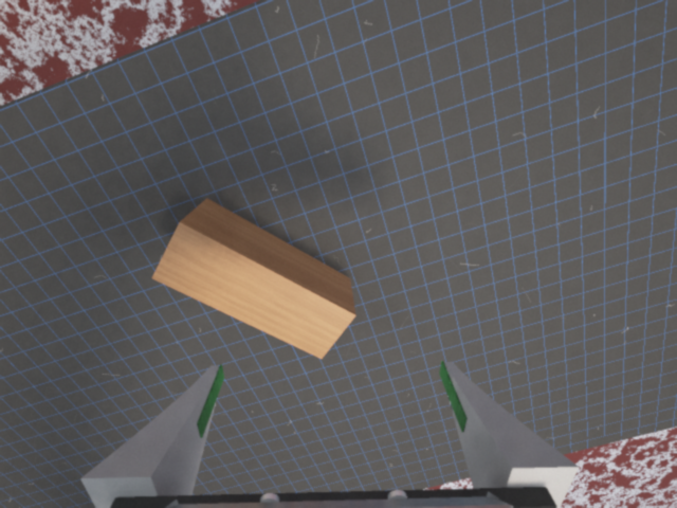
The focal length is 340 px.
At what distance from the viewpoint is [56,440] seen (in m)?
0.37

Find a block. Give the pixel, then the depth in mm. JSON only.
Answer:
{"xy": [257, 278], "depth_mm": 234}

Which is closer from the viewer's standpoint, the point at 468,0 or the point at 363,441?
the point at 468,0

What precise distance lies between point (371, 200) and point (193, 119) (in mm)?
144

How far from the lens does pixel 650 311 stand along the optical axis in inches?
13.03

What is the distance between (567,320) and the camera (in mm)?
331

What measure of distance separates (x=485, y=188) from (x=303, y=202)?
14.6cm

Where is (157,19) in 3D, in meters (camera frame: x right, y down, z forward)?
(-0.514, -0.663, 0.966)

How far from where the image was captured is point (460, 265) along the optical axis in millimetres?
301

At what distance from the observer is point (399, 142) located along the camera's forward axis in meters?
0.26

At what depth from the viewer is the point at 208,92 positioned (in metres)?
0.24

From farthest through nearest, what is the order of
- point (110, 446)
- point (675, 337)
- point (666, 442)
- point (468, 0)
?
1. point (666, 442)
2. point (110, 446)
3. point (675, 337)
4. point (468, 0)

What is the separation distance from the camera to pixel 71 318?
0.31 metres

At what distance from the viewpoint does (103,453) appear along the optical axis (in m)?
0.38

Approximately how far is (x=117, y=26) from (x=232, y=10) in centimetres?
32.9

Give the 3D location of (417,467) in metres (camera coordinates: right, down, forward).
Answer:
(0.096, 0.259, 0.415)

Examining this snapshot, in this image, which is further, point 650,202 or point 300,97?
point 650,202

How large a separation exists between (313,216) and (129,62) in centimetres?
16.1
